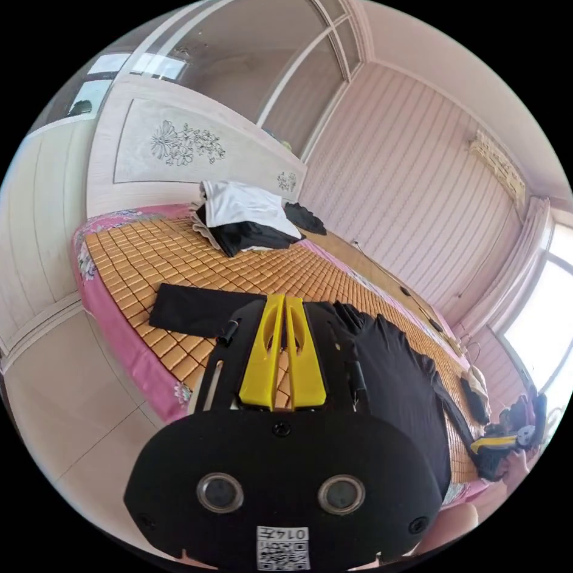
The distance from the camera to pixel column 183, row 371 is 10 in.
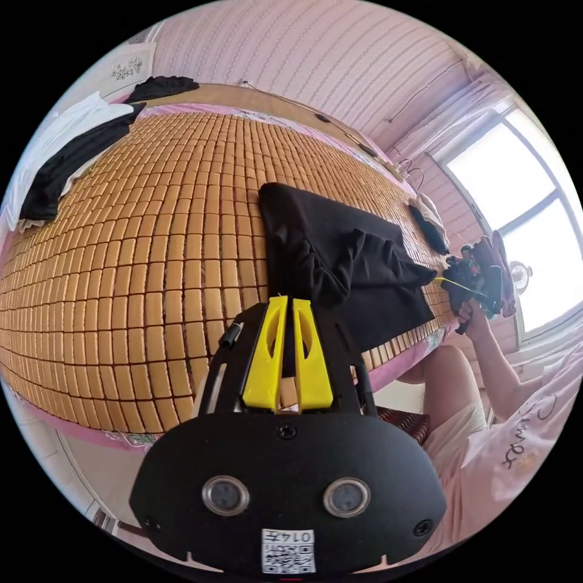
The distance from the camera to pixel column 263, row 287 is 10 in.
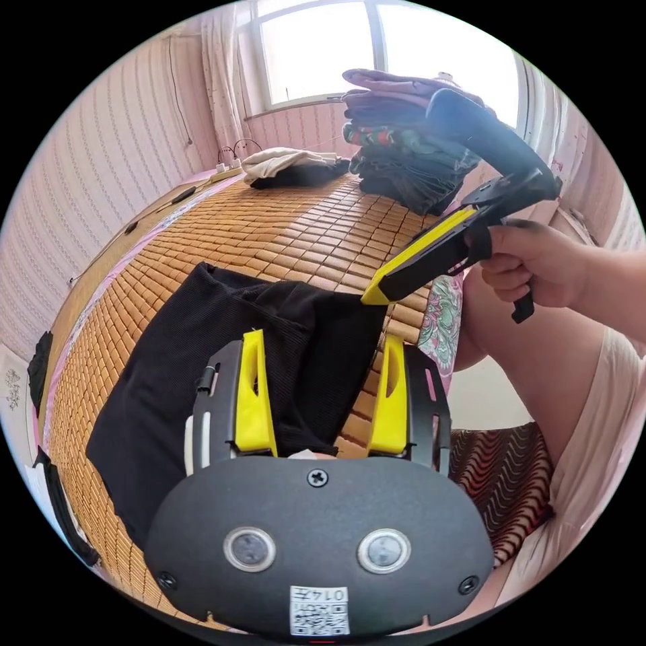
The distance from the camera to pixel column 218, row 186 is 28 in.
